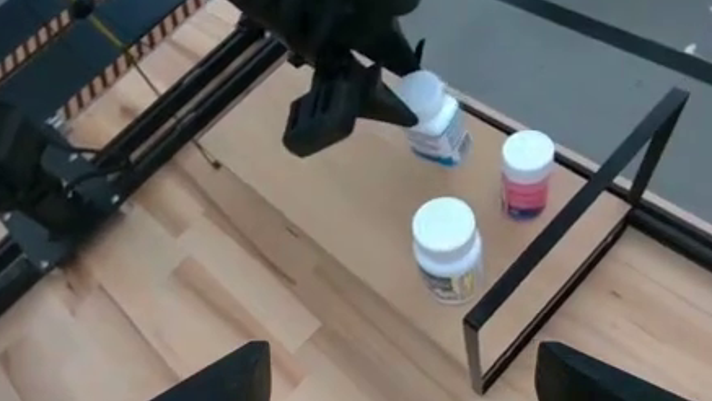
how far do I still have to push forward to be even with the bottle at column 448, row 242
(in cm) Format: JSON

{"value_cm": 25.1}

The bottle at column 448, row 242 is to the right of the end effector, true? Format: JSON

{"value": true}

